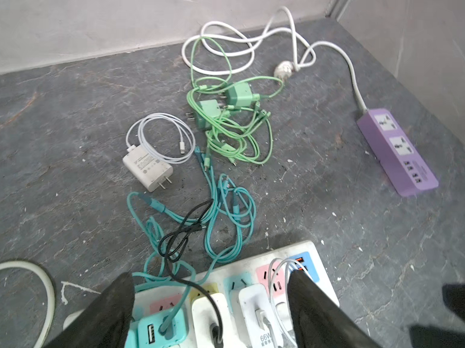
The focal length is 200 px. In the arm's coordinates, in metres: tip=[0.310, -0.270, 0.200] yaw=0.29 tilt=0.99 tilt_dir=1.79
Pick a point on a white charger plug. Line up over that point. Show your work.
White charger plug: at (150, 170)
Going straight down, the gripper lands at: (196, 291)
Error right in the image ≈ -0.069 m
Error up in the image ≈ 0.144 m
Image right, in the arm's axes = (cos(yaw), sin(yaw)) = (cos(0.29), sin(0.29)) = (0.958, 0.286)
Image up, in the arm's axes = (-sin(yaw), cos(yaw)) = (-0.286, 0.958)
Move = error right · image right + error up · image up = -0.069 · (0.958, 0.286) + 0.144 · (-0.286, 0.958) = (-0.107, 0.118) m
Goal = tip + move = (0.310, -0.270) + (-0.107, 0.118) = (0.203, -0.152) m
Length of the move = √((-0.107)² + 0.118²) = 0.159 m
Already lined up (within 0.02 m)? 0.159 ≥ 0.02, so no
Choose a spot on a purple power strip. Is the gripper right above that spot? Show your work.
Purple power strip: at (411, 176)
Going straight down, the gripper lands at: (196, 291)
Error right in the image ≈ 0.350 m
Error up in the image ≈ 0.153 m
Image right, in the arm's axes = (cos(yaw), sin(yaw)) = (cos(0.29), sin(0.29)) = (0.958, 0.286)
Image up, in the arm's axes = (-sin(yaw), cos(yaw)) = (-0.286, 0.958)
Move = error right · image right + error up · image up = 0.350 · (0.958, 0.286) + 0.153 · (-0.286, 0.958) = (0.292, 0.247) m
Goal = tip + move = (0.310, -0.270) + (0.292, 0.247) = (0.602, -0.023) m
Length of the move = √(0.292² + 0.247²) = 0.382 m
Lined up (within 0.02 m)? 0.382 ≥ 0.02, so no
